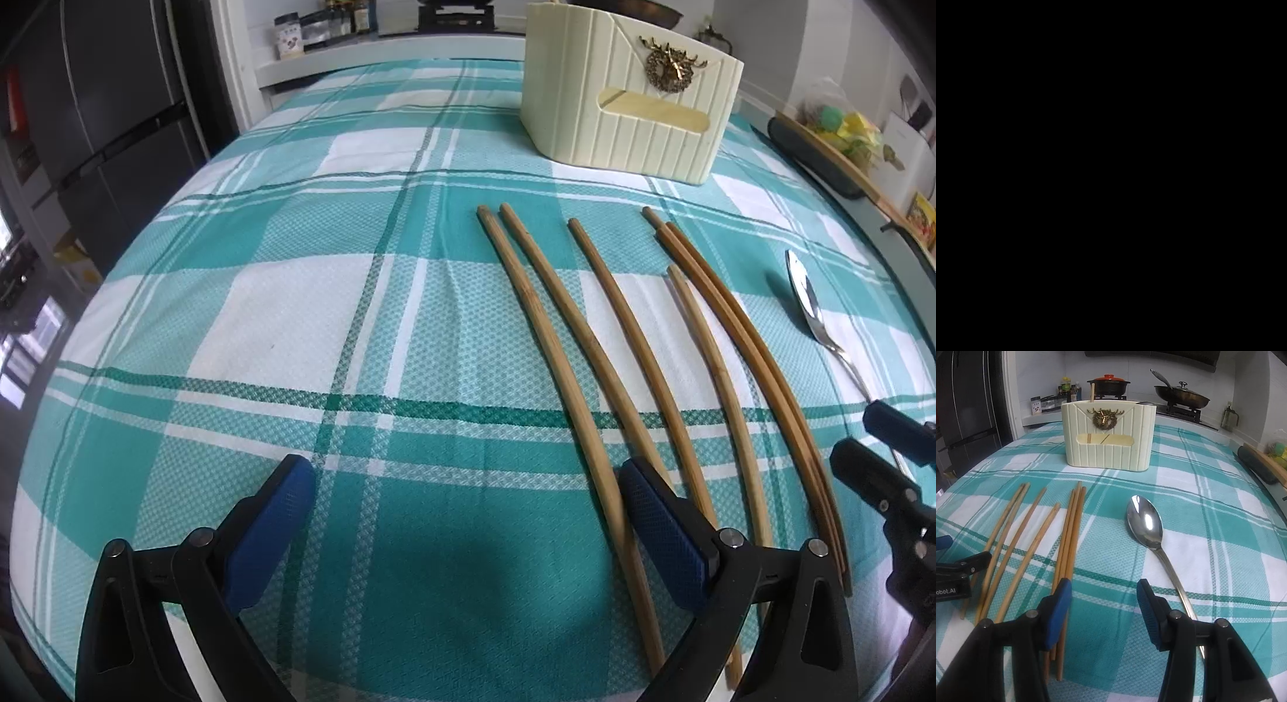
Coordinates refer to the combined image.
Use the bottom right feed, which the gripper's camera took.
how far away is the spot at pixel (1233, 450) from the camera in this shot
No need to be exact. 20 inches
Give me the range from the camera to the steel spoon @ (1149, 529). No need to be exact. 7 inches
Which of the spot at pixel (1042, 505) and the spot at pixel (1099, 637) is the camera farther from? the spot at pixel (1042, 505)
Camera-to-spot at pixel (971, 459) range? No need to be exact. 33 inches
